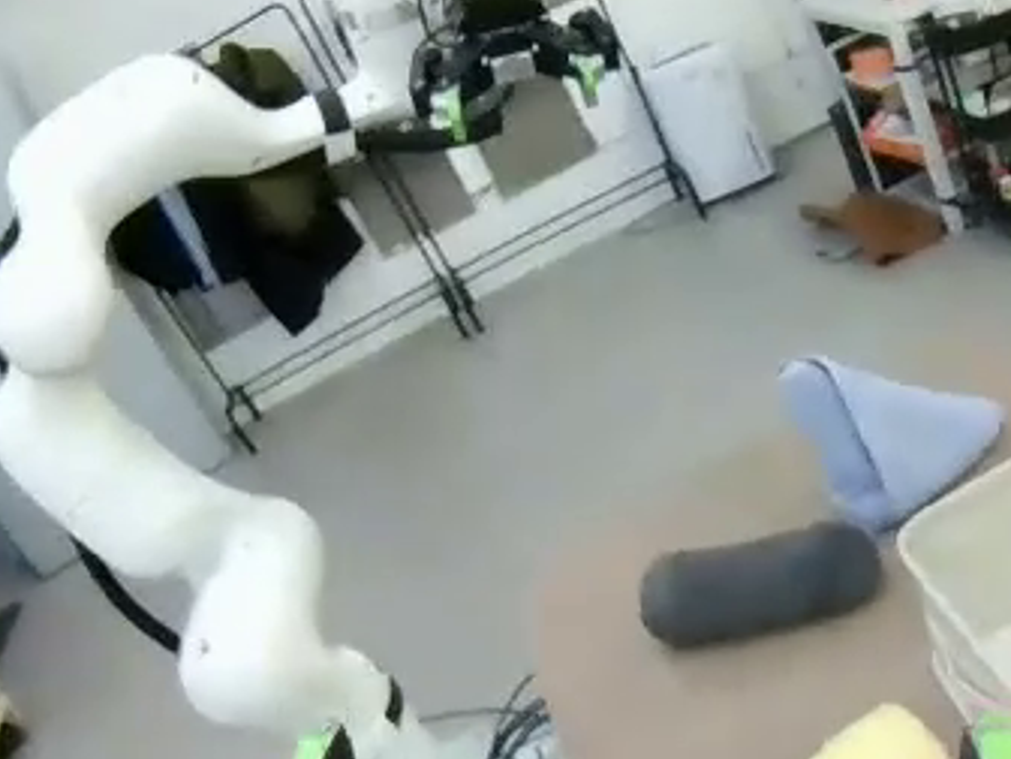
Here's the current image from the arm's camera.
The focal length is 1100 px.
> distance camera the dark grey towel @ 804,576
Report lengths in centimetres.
90.0 centimetres.
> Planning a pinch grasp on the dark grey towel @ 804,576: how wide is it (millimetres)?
78 millimetres.
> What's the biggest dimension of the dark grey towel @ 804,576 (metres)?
0.207 metres.
